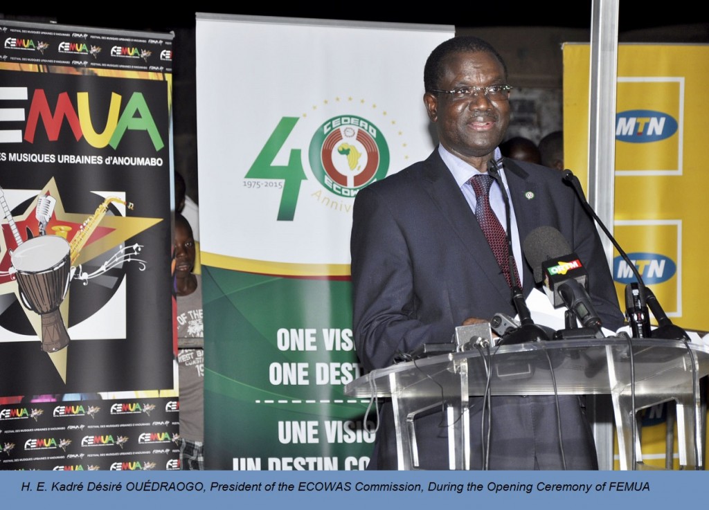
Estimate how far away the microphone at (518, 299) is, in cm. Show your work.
Opposite edges: (491, 160), (545, 340)
Physical size across the view ~ 31.5 cm
Size in pixels = sqrt((545 - 491)**2 + (340 - 160)**2) = 188 px
Focal length ~ 2010 px
Distance = focal length * physical size / size in pixels = 2010 * 31.5 / 188 = 336.8 cm
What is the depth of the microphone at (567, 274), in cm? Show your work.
Opposite edges: (532, 230), (597, 335)
Physical size across the view ~ 20.9 cm
Size in pixels = sqrt((597 - 532)**2 + (335 - 230)**2) = 123 px
Distance = focal length * physical size / size in pixels = 2010 * 20.9 / 123 = 341.5 cm
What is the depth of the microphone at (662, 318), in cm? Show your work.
Opposite edges: (644, 287), (688, 340)
Physical size across the view ~ 11.8 cm
Size in pixels = sqrt((688 - 644)**2 + (340 - 287)**2) = 69 px
Distance = focal length * physical size / size in pixels = 2010 * 11.8 / 69 = 343.7 cm
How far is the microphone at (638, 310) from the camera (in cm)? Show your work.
Opposite edges: (634, 282), (640, 338)
Physical size across the view ~ 9.7 cm
Size in pixels = sqrt((640 - 634)**2 + (338 - 282)**2) = 56 px
Distance = focal length * physical size / size in pixels = 2010 * 9.7 / 56 = 348.2 cm
